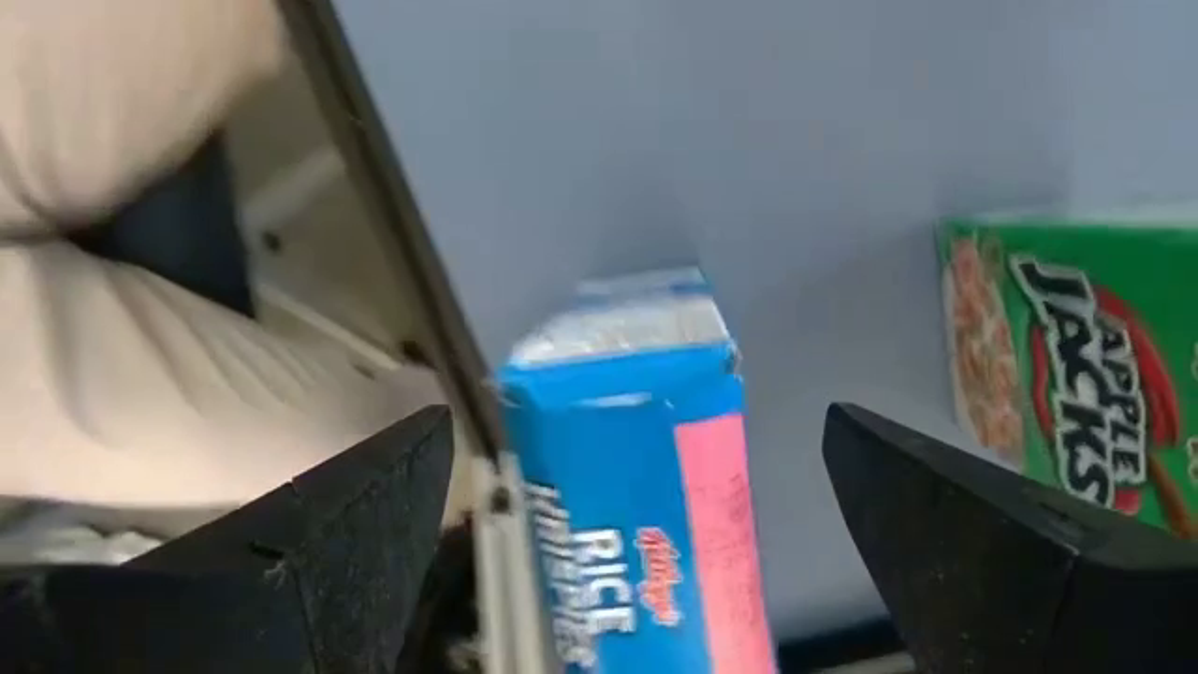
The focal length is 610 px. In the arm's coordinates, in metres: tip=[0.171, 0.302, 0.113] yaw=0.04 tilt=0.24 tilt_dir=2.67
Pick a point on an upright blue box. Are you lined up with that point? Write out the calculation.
Upright blue box: at (628, 476)
Going straight down, the gripper lands at: (650, 443)
Error right in the image ~ -0.003 m
Error up in the image ~ -0.006 m
Image right, in the arm's axes = (cos(yaw), sin(yaw)) = (cos(0.04), sin(0.04)) = (0.999, 0.040)
Image up, in the arm's axes = (-sin(yaw), cos(yaw)) = (-0.040, 0.999)
Move = error right * image right + error up * image up = -0.003 * (0.999, 0.040) + (-0.006) * (-0.040, 0.999) = (-0.003, -0.006) m
Goal = tip + move = (0.171, 0.302) + (-0.003, -0.006) = (0.168, 0.296) m
Distance to move = sqrt((-0.003)**2 + (-0.006)**2) = 0.007 m
Lined up (within 0.02 m)? 0.007 < 0.02, so yes
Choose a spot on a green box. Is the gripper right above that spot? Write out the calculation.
Green box: at (1077, 405)
Going straight down, the gripper lands at: (650, 443)
Error right in the image ~ 0.093 m
Error up in the image ~ -0.004 m
Image right, in the arm's axes = (cos(yaw), sin(yaw)) = (cos(0.04), sin(0.04)) = (0.999, 0.040)
Image up, in the arm's axes = (-sin(yaw), cos(yaw)) = (-0.040, 0.999)
Move = error right * image right + error up * image up = 0.093 * (0.999, 0.040) + (-0.004) * (-0.040, 0.999) = (0.093, 0.000) m
Goal = tip + move = (0.171, 0.302) + (0.093, 0.000) = (0.264, 0.302) m
Distance to move = sqrt(0.093**2 + 0.000**2) = 0.093 m
Lined up (within 0.02 m)? 0.093 >= 0.02, so no
